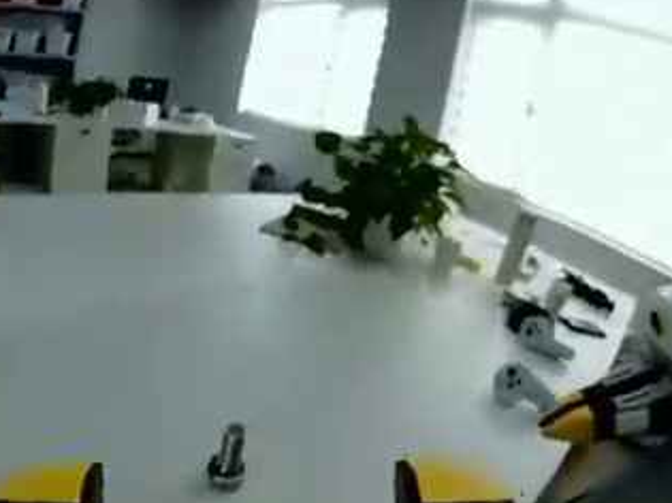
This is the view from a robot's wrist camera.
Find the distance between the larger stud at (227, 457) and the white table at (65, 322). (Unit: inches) About 12.8 inches apart.
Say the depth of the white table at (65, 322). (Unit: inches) Its depth is about 20.4 inches.
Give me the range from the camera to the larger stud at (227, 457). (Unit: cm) 35.6 centimetres, roughly.
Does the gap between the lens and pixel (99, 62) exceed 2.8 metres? Yes.
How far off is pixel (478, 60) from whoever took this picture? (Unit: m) Maybe 2.631 metres.
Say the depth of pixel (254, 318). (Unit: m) Estimated at 0.690 metres.
